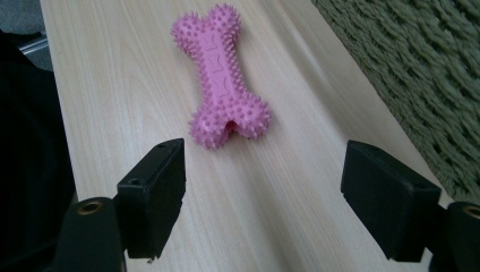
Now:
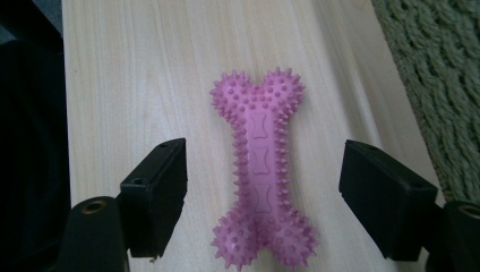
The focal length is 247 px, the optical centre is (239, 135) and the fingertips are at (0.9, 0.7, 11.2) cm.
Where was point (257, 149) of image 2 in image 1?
[211, 56]
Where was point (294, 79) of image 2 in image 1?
[230, 7]
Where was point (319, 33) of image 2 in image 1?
out of view
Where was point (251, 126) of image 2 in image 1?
[204, 43]
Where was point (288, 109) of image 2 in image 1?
[230, 29]
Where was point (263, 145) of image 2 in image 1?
[215, 53]
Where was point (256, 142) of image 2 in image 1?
[209, 52]
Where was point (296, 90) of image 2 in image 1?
[232, 14]
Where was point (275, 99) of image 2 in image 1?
[218, 22]
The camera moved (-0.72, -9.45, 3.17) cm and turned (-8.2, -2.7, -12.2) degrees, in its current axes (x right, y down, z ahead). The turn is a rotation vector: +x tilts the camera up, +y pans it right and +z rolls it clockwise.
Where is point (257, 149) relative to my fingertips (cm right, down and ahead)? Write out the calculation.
In image 1: (211, 56)
Lens distortion: small
Without the rotation = (211, 56) rotated by (8.2, 2.7, 12.2) degrees = (244, 12)
Parallax in y = 12 − 149 = -137 px
Pixels from centre = 12 − 135 = -123 px
Depth = (focal length × move down − pixels from centre × move ahead) ÷ parallax = (247 × (-9.45) − (-123) × 3.17) ÷ (-137) = (-2334.15 − (-389.91)) ÷ (-137) = -1944.24 ÷ (-137) = 14.2 cm
Right of the camera = (x − centre x) × depth ÷ focal length = (257 − 239) × 14.2 ÷ 247 = 1.0 cm
Down from the camera = (y − centre y) × depth ÷ focal length = (149 − 135) × 14.2 ÷ 247 = 0.8 cm
From the fingertips = (right, down, depth) − fingertips = (1.0, 0.8, 14.2) − (0.9, 0.7, 11.2) = (0.1, 0.1, 3.0) cm
Would the fingertips close on that exact spot? no
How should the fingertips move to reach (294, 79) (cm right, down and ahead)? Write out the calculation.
In image 1: (230, 7)
Lens distortion: small
Without the rotation = (230, 7) rotated by (8.2, 2.7, 12.2) degrees = (275, -39)
Parallax in y = -39 − 79 = -118 px
Pixels from centre = -39 − 135 = -174 px
Depth = (focal length × move down − pixels from centre × move ahead) ÷ parallax = (247 × (-9.45) − (-174) × 3.17) ÷ (-118) = (-2334.15 − (-551.58)) ÷ (-118) = -1782.57 ÷ (-118) = 15.1 cm
Right of the camera = (x − centre x) × depth ÷ focal length = (294 − 239) × 15.1 ÷ 247 = 3.4 cm
Down from the camera = (y − centre y) × depth ÷ focal length = (79 − 135) × 15.1 ÷ 247 = -3.4 cm
From the fingertips = (right, down, depth) − fingertips = (3.4, -3.4, 15.1) − (0.9, 0.7, 11.2) = (2.5, -4.1, 3.9) cm
Would the fingertips close on that exact spot? no
